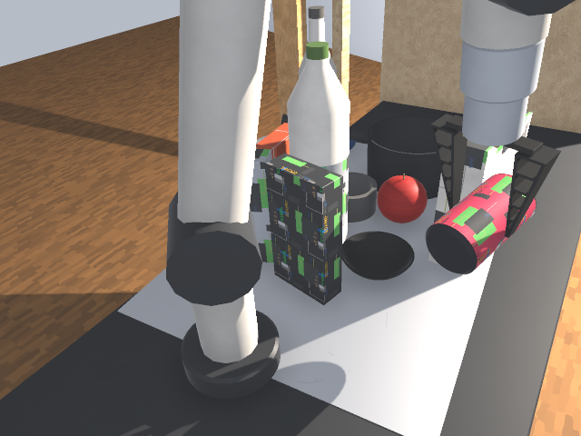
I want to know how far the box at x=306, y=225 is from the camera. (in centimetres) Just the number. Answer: 60
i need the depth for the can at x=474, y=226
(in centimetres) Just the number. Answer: 50
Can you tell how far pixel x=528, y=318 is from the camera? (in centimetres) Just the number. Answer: 62
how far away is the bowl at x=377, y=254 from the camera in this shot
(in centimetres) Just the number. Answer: 73
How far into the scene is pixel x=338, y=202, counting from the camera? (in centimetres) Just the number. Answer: 58
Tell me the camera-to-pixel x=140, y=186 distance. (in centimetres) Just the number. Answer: 242
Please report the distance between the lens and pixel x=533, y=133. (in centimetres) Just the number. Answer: 108
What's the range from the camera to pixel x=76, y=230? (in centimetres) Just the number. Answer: 212
